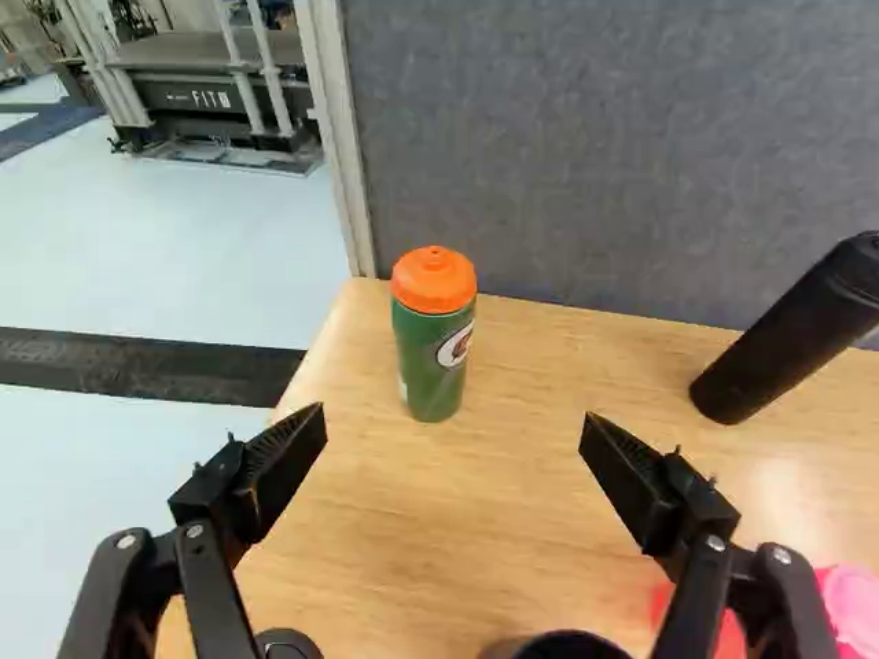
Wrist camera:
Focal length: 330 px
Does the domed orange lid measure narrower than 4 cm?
No.

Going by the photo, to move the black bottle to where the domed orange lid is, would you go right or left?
Left.

